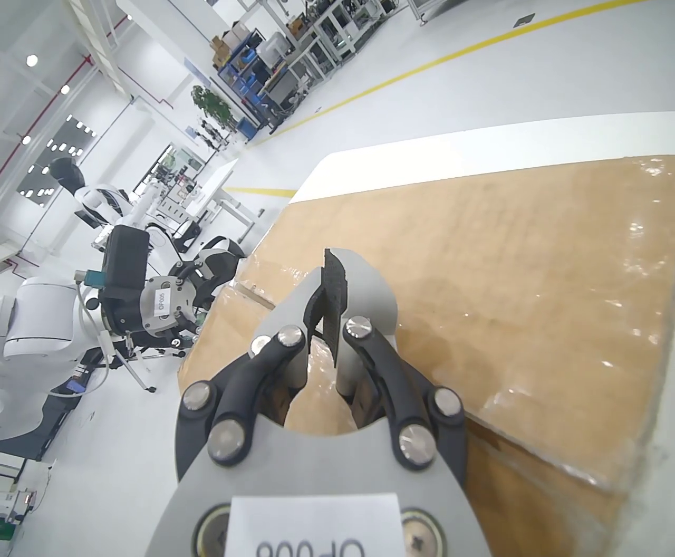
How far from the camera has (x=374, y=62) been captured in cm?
293.9

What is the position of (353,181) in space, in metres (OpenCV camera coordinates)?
(0.062, -0.205, 0.575)

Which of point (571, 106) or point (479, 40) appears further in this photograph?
point (479, 40)

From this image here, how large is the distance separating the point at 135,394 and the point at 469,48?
4.160m

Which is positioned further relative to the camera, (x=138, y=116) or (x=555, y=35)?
(x=138, y=116)

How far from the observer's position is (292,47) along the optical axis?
4.367m

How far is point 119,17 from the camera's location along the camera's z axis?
4.559 metres

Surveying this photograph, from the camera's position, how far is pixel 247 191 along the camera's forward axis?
143.90 inches

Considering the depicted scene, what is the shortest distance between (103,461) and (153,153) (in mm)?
6239

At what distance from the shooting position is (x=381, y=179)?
50.3 centimetres

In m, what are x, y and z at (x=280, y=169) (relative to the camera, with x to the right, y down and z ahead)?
(-0.575, -1.276, 3.167)

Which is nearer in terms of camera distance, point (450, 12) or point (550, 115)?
point (550, 115)

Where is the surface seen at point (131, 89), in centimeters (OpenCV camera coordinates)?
(-437.7, -410.9, 539.1)

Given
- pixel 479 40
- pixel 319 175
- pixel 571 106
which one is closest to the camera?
pixel 319 175

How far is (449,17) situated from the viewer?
219.7 cm

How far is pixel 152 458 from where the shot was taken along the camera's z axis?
1676 millimetres

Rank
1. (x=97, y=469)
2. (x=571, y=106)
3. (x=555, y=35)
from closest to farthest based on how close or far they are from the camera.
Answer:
(x=571, y=106) → (x=555, y=35) → (x=97, y=469)

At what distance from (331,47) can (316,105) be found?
1266mm

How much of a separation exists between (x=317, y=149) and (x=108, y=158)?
5.607 metres

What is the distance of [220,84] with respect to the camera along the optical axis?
505.2 cm

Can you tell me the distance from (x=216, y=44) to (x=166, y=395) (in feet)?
19.988

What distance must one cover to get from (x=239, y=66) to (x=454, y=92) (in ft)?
16.826

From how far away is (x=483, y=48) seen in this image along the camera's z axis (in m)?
1.569
